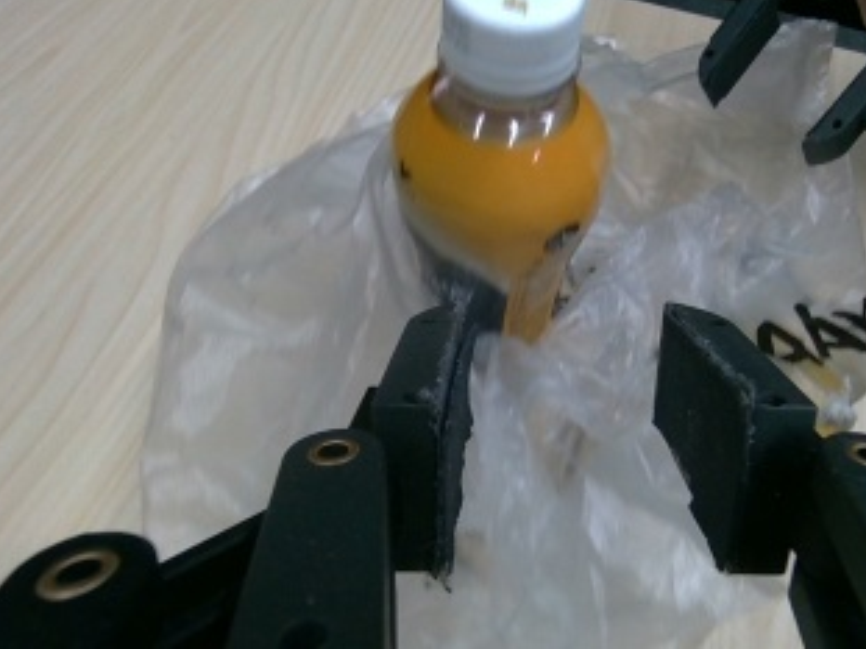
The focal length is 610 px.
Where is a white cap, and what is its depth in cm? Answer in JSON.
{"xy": [510, 43], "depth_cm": 12.0}
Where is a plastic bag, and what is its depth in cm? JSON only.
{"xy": [722, 235], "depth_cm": 24.0}
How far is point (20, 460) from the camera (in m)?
0.231
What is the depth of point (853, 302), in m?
0.232
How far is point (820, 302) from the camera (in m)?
0.230
